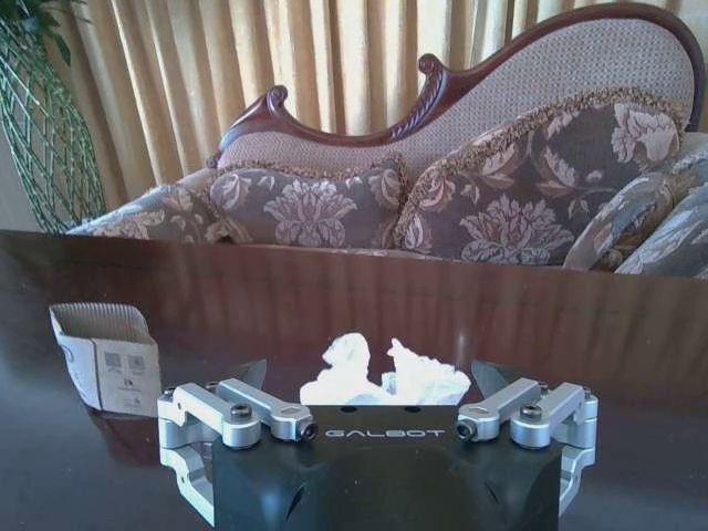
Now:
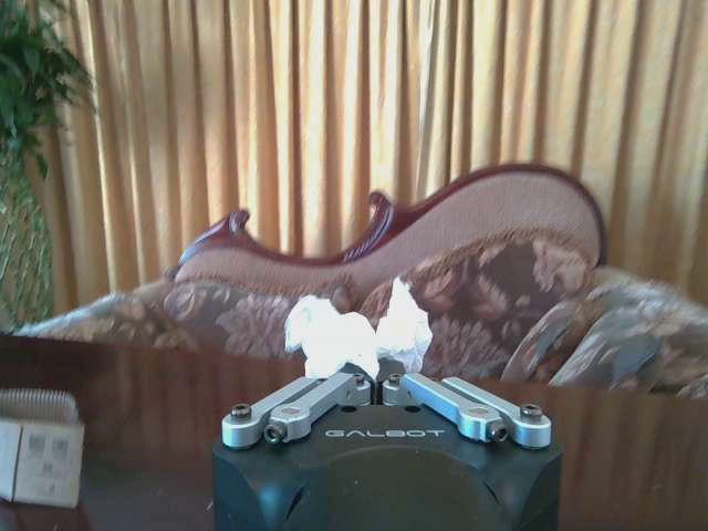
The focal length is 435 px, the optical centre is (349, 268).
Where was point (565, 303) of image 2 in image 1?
[649, 176]
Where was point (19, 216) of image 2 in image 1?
[54, 107]
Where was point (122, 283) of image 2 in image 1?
[166, 173]
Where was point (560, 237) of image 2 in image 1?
[648, 97]
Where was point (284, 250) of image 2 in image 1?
[327, 130]
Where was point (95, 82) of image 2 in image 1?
out of view
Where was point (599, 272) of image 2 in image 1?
[690, 138]
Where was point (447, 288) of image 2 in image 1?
[508, 163]
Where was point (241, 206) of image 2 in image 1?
[277, 82]
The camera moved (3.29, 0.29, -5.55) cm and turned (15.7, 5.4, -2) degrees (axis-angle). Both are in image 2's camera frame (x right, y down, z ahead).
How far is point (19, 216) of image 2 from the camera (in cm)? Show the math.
Same point in image 1: (54, 107)
Lens distortion: small
With the camera's turn undone = (54, 107) rotated by (-15.7, -5.4, 2) degrees = (16, 216)
Disparity in x = 16 - 19 = -3 px, too small to triangulate
Depth ≈ 181.7 cm
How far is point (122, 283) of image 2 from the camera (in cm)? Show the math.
Same point in image 1: (166, 173)
Lens distortion: small
With the camera's turn undone = (166, 173) rotated by (-15.7, -5.4, 2) degrees = (122, 285)
Disparity in y = 285 - 283 = 2 px, too small to triangulate
Depth ≈ 251.7 cm
